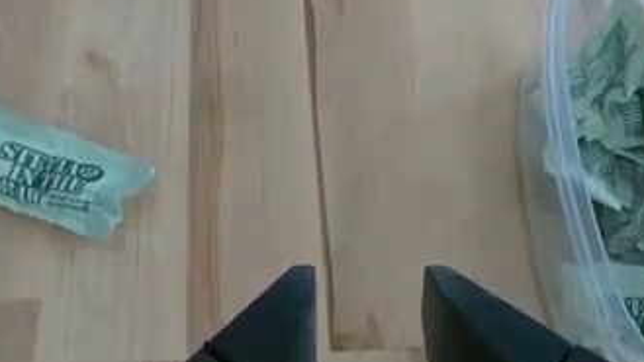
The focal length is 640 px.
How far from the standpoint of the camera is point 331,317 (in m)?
0.200

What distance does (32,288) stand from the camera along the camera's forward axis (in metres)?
0.191

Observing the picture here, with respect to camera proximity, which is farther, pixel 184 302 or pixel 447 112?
pixel 447 112

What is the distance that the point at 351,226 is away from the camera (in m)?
0.214

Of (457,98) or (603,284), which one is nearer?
(603,284)

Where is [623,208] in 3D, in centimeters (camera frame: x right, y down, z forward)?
(9.6, 0.9, 20.3)

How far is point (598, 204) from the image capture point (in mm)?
206

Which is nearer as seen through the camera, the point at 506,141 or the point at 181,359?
the point at 181,359

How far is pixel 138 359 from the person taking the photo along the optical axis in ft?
0.612

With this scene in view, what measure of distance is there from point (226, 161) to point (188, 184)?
15 mm

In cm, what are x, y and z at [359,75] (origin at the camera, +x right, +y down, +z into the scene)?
(1.4, -4.0, 24.1)

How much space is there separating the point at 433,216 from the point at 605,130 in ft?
0.212

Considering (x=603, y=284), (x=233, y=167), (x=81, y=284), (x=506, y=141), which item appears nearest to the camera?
(x=603, y=284)

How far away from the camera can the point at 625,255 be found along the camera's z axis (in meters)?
0.198

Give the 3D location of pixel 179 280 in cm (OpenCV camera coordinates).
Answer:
(-4.4, 3.1, 19.8)

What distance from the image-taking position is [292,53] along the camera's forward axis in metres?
0.241

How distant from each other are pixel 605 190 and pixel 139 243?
0.489 ft

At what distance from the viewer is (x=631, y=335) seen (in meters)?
0.168

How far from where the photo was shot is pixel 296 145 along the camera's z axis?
0.224 m

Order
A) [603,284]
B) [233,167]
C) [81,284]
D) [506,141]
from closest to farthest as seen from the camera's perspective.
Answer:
[603,284], [81,284], [233,167], [506,141]

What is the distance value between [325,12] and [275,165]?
7.0cm

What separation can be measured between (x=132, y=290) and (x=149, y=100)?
0.223ft
